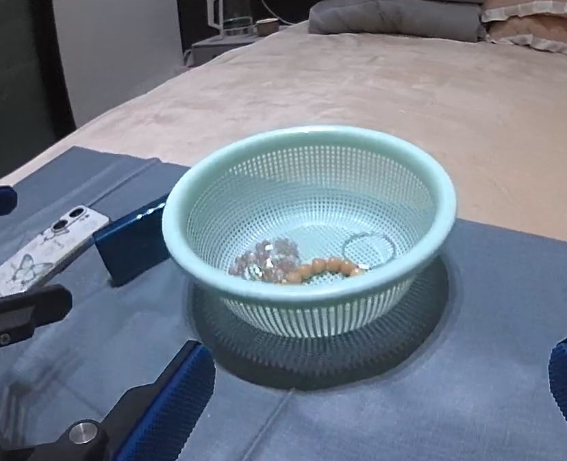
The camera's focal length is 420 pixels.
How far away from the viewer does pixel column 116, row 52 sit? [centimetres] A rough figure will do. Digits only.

186

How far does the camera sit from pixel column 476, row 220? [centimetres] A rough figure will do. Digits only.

37

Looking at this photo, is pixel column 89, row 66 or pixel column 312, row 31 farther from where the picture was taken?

pixel column 89, row 66

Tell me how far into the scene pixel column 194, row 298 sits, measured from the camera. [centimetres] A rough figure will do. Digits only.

34

